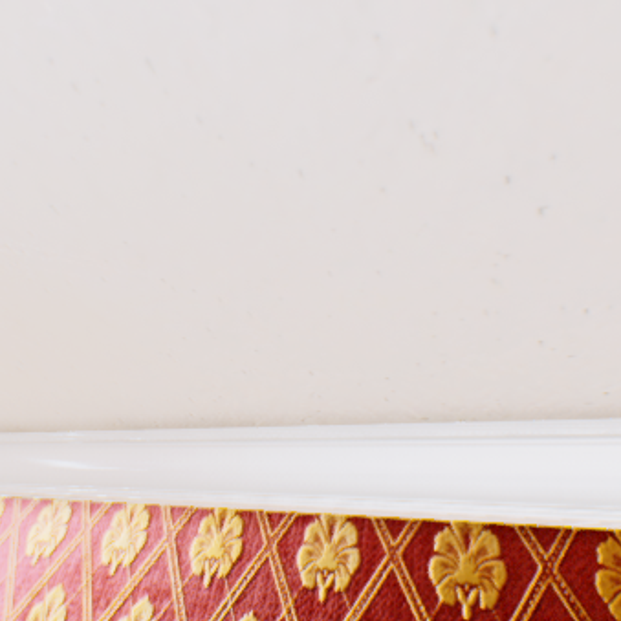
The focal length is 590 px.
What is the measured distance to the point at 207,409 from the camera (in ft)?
5.95

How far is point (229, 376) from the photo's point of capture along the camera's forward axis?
1.64 meters

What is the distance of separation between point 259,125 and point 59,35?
0.36 meters

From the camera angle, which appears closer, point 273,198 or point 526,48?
point 526,48

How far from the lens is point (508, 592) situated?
1438mm

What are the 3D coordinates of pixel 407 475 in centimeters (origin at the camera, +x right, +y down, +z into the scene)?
(25, 45, 165)

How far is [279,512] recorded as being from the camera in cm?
177

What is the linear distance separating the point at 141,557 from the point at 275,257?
1.17 metres

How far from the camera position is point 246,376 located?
163 cm

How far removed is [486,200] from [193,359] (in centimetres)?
90

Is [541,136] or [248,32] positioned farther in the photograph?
[541,136]

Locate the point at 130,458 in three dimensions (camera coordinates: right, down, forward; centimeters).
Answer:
(-64, 52, 202)

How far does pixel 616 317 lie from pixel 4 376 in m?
1.78

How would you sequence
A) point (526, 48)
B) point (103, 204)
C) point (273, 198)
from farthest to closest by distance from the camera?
point (103, 204), point (273, 198), point (526, 48)

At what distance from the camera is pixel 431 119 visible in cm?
95

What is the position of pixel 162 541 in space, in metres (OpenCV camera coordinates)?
(-0.48, 0.73, 1.84)

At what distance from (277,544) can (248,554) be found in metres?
0.09

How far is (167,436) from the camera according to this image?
1951 mm

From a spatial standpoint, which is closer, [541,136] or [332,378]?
[541,136]

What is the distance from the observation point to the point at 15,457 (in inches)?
88.1

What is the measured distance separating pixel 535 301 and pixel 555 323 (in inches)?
3.2

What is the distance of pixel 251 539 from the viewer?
5.71 ft

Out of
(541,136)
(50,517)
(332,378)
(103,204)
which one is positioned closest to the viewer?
(541,136)
